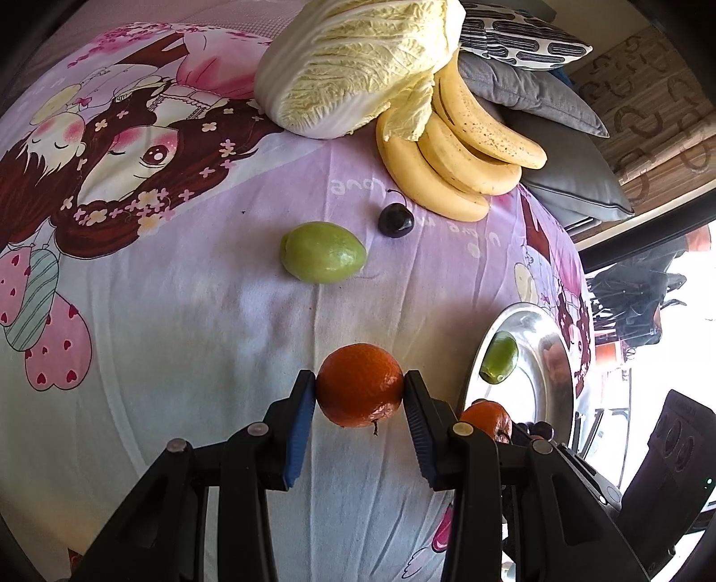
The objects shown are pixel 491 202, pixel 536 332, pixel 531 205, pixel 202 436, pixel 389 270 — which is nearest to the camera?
pixel 202 436

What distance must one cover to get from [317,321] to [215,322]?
6.4 centimetres

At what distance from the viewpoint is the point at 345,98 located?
0.147 m

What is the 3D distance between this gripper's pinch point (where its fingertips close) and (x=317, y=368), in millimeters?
43

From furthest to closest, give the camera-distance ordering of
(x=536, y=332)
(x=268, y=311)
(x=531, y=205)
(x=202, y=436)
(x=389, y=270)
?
(x=531, y=205)
(x=536, y=332)
(x=389, y=270)
(x=268, y=311)
(x=202, y=436)

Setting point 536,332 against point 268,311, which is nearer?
point 268,311

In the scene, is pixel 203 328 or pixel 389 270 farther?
pixel 389 270

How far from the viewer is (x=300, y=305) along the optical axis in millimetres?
172

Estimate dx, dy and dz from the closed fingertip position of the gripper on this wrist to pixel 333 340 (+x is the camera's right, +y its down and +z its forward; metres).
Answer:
(-0.015, -0.014, 0.046)

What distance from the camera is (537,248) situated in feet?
1.157

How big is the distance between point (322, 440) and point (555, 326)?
28.3 cm

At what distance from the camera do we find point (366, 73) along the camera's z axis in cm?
12.5

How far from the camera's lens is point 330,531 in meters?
0.138

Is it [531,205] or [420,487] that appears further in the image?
[531,205]

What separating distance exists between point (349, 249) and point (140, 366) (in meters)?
0.144

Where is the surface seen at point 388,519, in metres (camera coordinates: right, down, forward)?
(0.023, 0.154, 0.156)

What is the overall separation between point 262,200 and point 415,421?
0.548 ft

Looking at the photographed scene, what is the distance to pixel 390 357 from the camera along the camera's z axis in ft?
0.394

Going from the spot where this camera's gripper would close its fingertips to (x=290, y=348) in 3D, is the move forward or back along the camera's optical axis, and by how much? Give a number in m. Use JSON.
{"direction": "forward", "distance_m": 0.032}

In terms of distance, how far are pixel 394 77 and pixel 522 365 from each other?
0.995ft

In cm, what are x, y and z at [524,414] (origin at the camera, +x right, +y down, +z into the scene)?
(19.1, 12.2, 25.5)

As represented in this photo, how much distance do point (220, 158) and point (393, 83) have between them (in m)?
0.135

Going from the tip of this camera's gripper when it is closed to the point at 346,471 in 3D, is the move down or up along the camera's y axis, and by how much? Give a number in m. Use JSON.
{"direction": "down", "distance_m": 0.071}

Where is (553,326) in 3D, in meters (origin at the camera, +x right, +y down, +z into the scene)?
(0.229, 0.021, 0.261)

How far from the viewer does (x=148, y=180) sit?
0.453ft

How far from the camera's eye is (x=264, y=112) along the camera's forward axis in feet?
0.644

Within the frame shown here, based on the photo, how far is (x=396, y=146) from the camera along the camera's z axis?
0.203 meters
